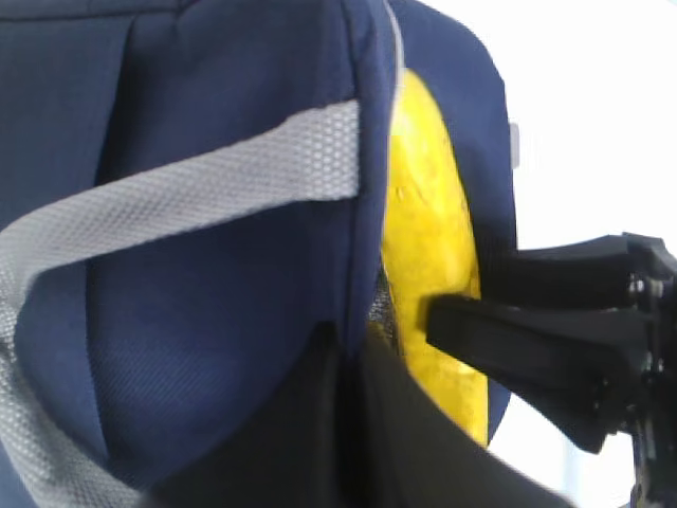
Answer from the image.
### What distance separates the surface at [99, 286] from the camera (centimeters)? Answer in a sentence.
Looking through the camera, the surface at [99, 286] is about 12.7 centimeters away.

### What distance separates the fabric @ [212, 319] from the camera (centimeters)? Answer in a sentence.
Looking through the camera, the fabric @ [212, 319] is about 12.7 centimeters away.

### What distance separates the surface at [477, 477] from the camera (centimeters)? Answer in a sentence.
Looking through the camera, the surface at [477, 477] is about 6.2 centimeters away.

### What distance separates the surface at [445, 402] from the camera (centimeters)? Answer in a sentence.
Looking through the camera, the surface at [445, 402] is about 17.7 centimeters away.

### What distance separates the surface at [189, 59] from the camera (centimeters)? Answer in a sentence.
Looking through the camera, the surface at [189, 59] is about 12.6 centimeters away.

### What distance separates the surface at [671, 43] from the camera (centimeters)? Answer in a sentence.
Looking through the camera, the surface at [671, 43] is about 59.3 centimeters away.

